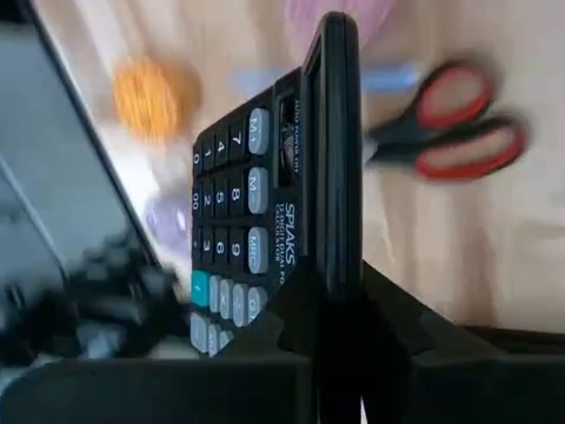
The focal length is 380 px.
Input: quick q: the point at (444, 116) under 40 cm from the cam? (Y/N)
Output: Y
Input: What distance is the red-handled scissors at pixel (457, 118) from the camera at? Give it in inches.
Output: I'd estimate 9 in.
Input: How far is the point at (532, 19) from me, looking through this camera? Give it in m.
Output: It's 0.18 m away.
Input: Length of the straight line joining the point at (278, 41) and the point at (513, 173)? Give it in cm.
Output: The distance is about 17 cm.
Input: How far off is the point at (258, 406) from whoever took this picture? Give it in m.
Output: Somewhere near 0.03 m.
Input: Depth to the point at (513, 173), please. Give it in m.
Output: It's roughly 0.22 m from the lens.
